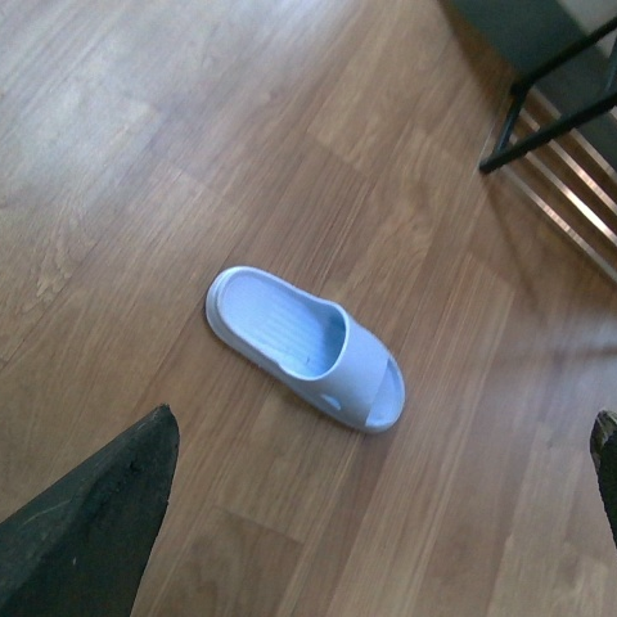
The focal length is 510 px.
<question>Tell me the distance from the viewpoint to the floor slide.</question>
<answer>53.5 cm</answer>
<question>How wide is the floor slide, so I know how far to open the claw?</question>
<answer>9.6 cm</answer>
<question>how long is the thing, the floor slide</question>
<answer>24.4 cm</answer>
